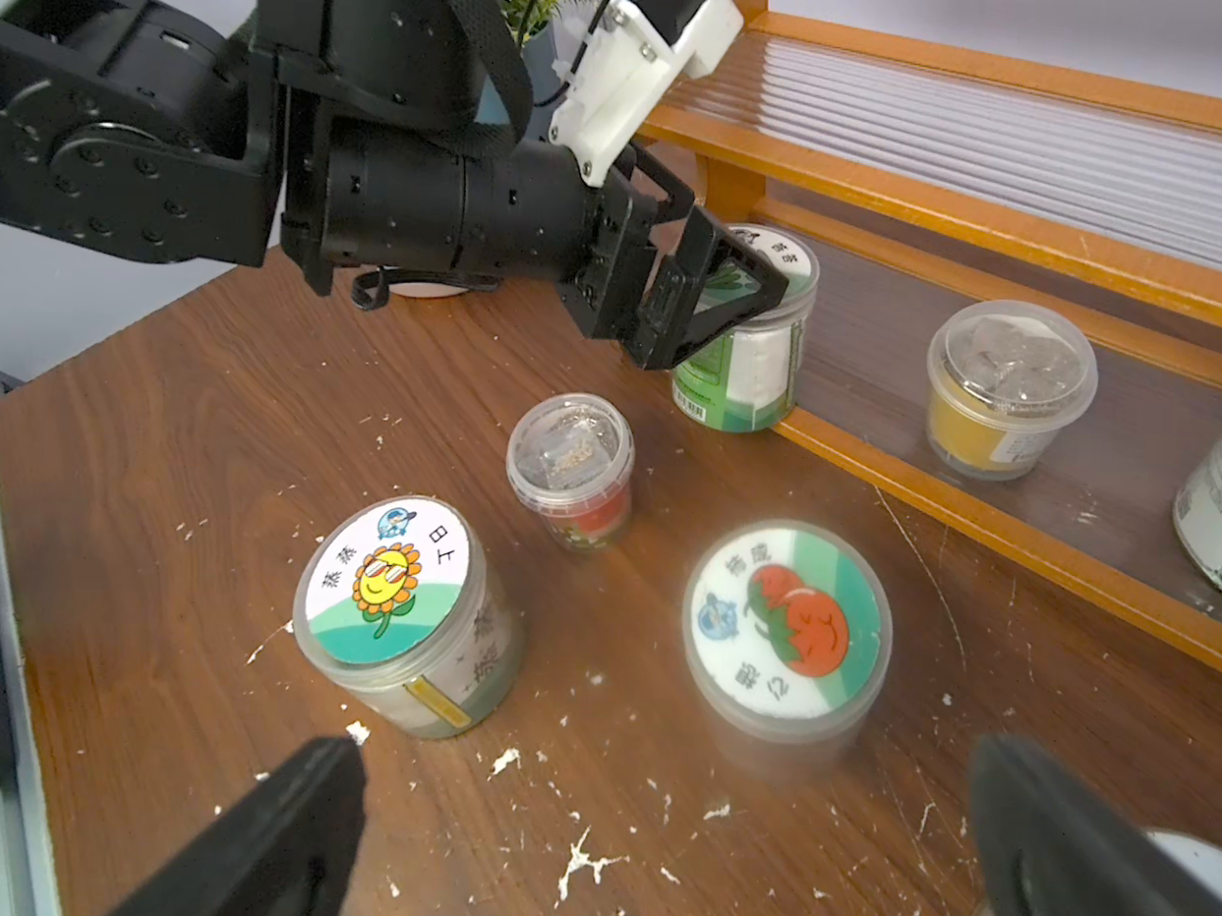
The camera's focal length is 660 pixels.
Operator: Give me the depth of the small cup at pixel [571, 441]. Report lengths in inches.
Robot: Approximately 15.2in.
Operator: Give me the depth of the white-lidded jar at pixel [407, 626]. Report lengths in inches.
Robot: Approximately 11.5in.
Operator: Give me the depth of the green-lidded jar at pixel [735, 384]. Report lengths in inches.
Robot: Approximately 15.3in.
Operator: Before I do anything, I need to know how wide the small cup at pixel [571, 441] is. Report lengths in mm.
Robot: The small cup at pixel [571, 441]: about 84mm.
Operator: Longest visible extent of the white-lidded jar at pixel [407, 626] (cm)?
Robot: Estimated 11.6cm.
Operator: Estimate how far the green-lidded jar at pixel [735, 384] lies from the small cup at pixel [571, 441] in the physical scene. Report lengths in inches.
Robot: About 4.0in.
